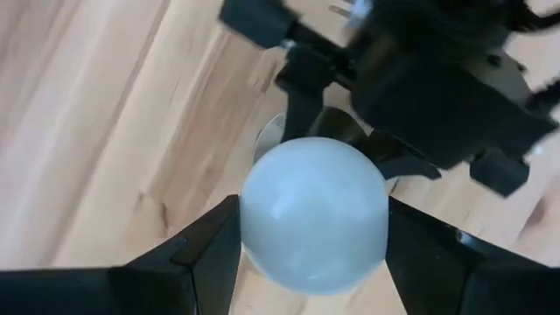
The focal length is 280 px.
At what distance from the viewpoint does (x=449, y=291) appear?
0.206ft

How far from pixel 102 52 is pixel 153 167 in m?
0.10

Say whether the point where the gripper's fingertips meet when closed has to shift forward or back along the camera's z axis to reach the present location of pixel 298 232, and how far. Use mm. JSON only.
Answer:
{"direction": "back", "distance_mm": 20}

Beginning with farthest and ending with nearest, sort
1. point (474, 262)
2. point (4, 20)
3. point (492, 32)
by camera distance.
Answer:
point (4, 20) → point (492, 32) → point (474, 262)

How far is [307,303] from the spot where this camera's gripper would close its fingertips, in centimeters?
15.1

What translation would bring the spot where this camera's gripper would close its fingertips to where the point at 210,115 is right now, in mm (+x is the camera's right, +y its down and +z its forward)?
(-67, -52, 110)

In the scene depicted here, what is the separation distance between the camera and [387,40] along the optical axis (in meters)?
0.09

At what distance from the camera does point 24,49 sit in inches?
8.39

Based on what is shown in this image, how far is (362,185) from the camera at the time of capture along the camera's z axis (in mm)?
90

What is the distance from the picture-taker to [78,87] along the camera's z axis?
215 mm

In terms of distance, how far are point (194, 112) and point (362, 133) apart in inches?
5.08

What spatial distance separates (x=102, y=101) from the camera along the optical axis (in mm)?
216

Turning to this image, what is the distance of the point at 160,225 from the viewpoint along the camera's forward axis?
0.719ft

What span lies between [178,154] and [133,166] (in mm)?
35

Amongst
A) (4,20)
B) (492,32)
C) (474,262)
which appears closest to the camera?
(474,262)

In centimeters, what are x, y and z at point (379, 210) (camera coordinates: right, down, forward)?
(3.1, 1.6, 9.2)

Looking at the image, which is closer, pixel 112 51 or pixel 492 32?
pixel 492 32

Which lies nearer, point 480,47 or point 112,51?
point 480,47

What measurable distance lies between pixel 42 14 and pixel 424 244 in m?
0.29

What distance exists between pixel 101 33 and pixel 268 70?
0.13 meters

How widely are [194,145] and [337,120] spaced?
113 millimetres

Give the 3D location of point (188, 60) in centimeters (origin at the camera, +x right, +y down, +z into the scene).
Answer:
(-7.3, -7.7, 22.0)

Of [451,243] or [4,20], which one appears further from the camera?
[4,20]

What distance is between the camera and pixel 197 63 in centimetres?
22.0

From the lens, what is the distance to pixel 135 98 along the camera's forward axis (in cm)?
21.7

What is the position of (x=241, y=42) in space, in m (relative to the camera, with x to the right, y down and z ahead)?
(-0.032, -0.090, 0.218)

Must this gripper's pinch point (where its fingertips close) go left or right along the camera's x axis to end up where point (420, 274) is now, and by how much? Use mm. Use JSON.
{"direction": "right", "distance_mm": 25}
